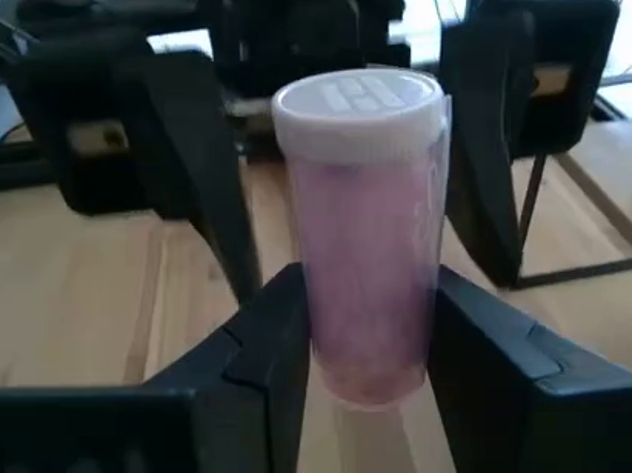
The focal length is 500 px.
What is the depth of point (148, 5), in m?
0.827
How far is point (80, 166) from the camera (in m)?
0.163
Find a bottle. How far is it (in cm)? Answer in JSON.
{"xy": [363, 237], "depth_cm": 8.0}
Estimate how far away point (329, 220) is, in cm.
8.0
